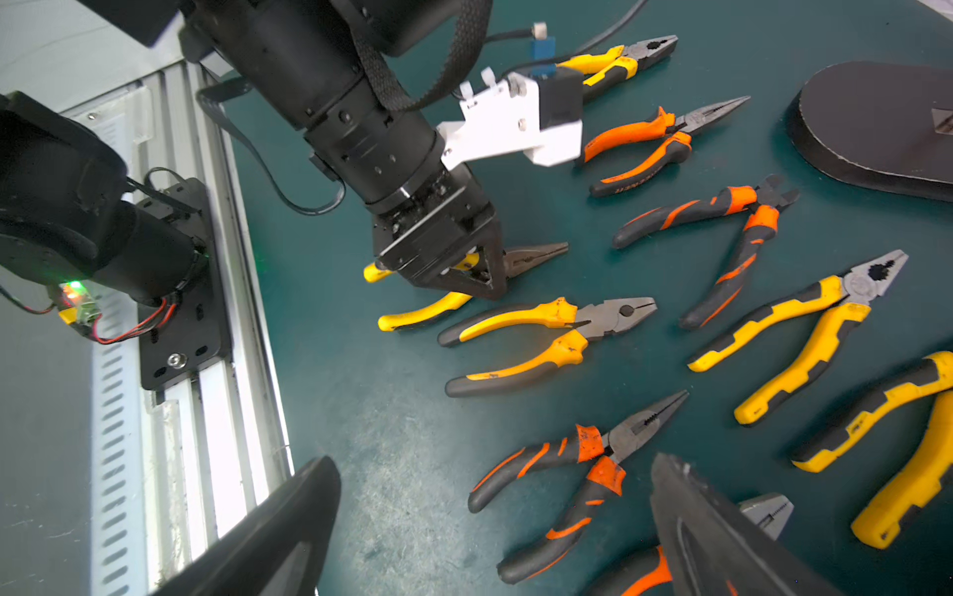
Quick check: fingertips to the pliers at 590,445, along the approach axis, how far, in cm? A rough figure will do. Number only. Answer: 10
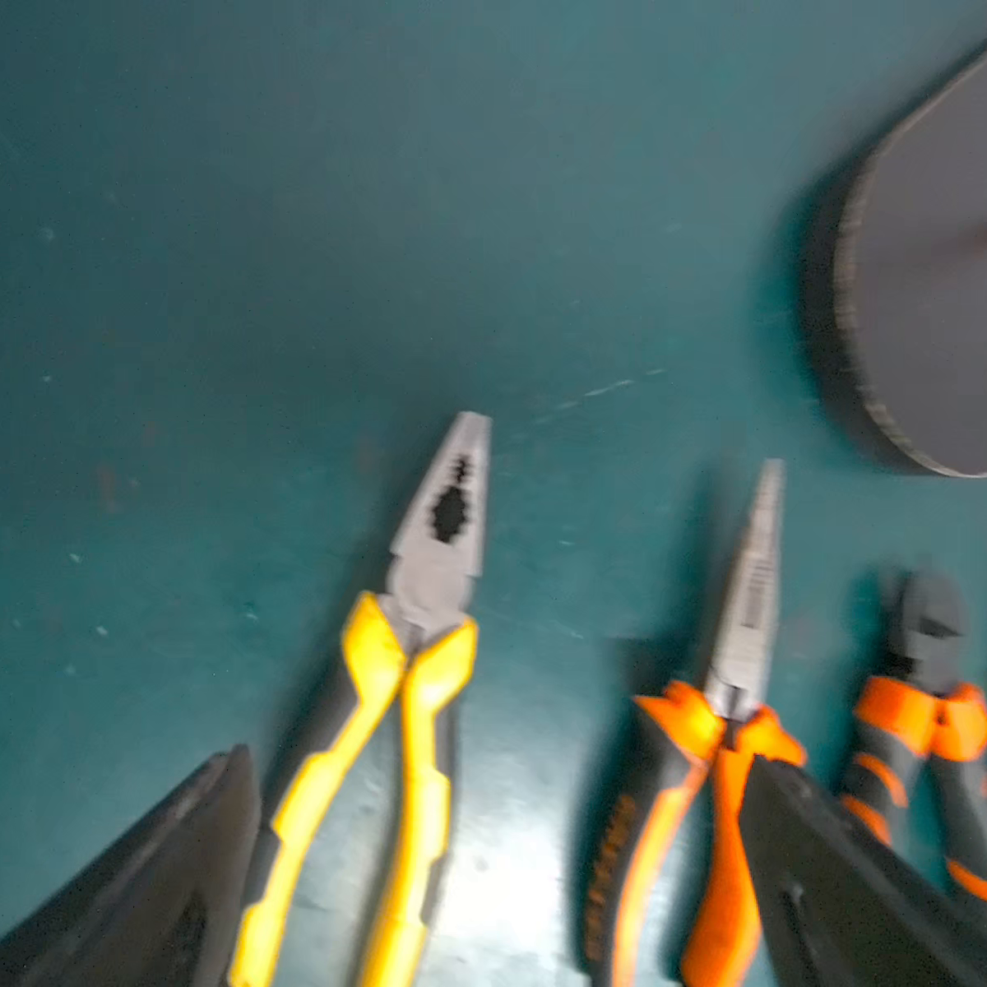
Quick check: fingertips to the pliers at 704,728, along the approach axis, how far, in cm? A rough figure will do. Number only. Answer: 5
